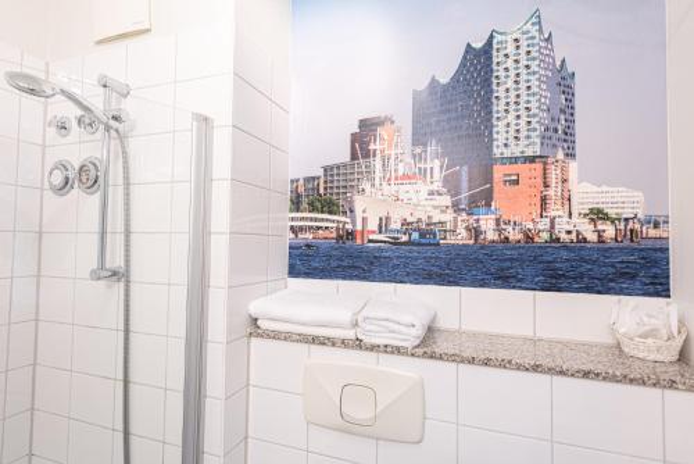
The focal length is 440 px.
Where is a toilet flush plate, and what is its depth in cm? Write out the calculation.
Pixel: (365, 400)
Edges: (304, 386), (424, 414)
Size in the image = sqrt((424 - 304)^2 + (414 - 386)^2) = 123 px
Real size: about 31.7 cm
Depth = focal length * real size / size in the image = 440 * 31.7 / 123 = 113.4 cm
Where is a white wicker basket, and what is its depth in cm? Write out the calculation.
Pixel: (654, 348)
Edges: (621, 346), (680, 346)
Size in the image = 680 - 621 = 59 px
Real size: about 13.8 cm
Depth = focal length * real size / size in the image = 440 * 13.8 / 59 = 102.9 cm
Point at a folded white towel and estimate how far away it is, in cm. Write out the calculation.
Pixel: (308, 309)
Edges: (249, 306), (360, 310)
Size in the image = sqrt((360 - 249)^2 + (310 - 306)^2) = 111 px
Real size: about 30.7 cm
Depth = focal length * real size / size in the image = 440 * 30.7 / 111 = 121.7 cm
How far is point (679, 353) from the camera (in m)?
1.048
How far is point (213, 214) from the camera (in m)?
1.189
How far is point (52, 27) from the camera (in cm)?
144.2
